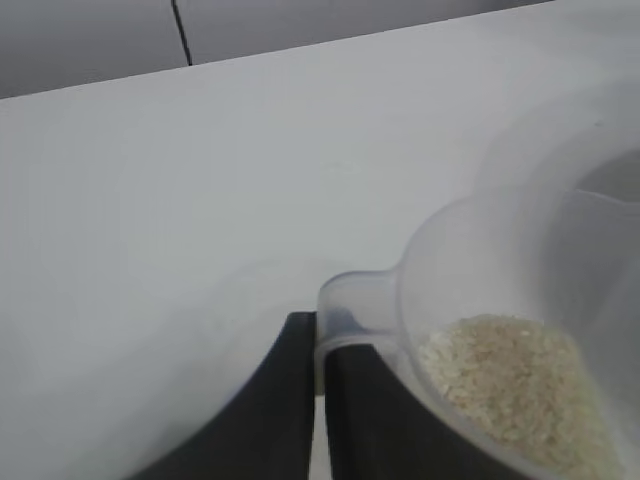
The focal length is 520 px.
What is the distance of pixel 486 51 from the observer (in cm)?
34.8

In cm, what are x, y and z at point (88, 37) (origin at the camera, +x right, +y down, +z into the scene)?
(-17.8, -14.1, 38.8)

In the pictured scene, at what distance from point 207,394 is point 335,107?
0.190 m

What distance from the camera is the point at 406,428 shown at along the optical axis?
2.88 inches

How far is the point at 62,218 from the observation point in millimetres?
264

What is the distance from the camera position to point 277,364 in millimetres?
93

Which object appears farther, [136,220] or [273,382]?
[136,220]

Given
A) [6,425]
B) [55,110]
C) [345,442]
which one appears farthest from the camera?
[55,110]

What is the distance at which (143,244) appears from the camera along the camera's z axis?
0.247 m

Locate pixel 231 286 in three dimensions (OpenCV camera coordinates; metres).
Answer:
(-0.041, 0.026, 0.225)

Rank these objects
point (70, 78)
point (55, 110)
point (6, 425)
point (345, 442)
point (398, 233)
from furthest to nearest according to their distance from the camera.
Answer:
point (70, 78) → point (55, 110) → point (398, 233) → point (6, 425) → point (345, 442)

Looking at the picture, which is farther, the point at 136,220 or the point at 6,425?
the point at 136,220

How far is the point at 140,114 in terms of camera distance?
12.87 inches

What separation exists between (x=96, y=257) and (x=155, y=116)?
0.116m

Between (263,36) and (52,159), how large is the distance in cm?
20.1

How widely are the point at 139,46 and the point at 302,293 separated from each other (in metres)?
0.283

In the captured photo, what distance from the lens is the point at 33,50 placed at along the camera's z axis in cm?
38.6

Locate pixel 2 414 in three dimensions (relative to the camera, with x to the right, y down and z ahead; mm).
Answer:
(-119, 69, 191)

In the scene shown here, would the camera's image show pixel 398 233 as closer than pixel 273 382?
No

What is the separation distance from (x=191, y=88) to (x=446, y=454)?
32.1cm

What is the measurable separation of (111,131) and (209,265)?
0.136 m

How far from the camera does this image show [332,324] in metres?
0.111

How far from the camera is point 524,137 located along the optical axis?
281 millimetres
